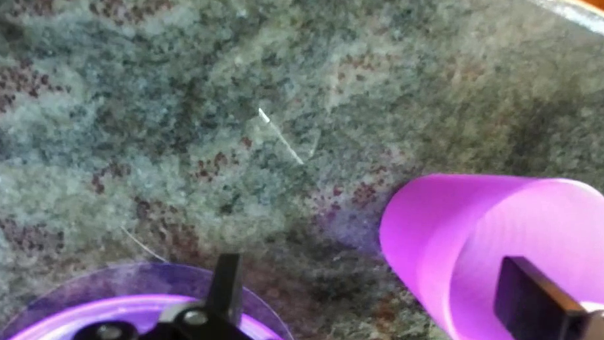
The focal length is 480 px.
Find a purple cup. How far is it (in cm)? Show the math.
Location: (462, 220)
Endpoints: (428, 314), (581, 183)
Size in the image = sqrt((581 - 428)^2 + (314 - 183)^2) = 201 px
Real size ≈ 7.1 cm
Distance = focal length * real size / size in the image = 480 * 7.1 / 201 = 17.0 cm
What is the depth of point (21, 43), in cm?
19.9
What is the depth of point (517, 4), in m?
0.24
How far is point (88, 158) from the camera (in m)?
0.21
